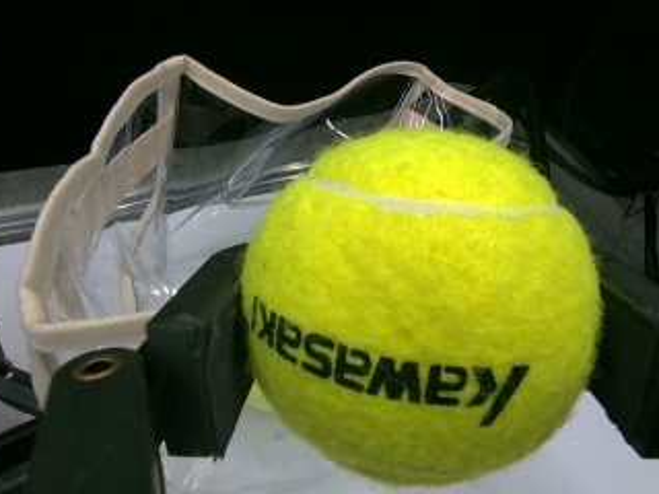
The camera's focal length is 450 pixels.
Which one is closer to the lens, point [375, 334] or the bag at pixel [112, 241], in this image? Format: JSON
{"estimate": "point [375, 334]"}

Find the depth of point [355, 406]. Measure in millimeters. A rough figure will do. Format: JSON
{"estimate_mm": 67}

Given point [36, 315] and point [546, 108], return the one farther from the camera. Format: JSON
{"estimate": "point [546, 108]"}

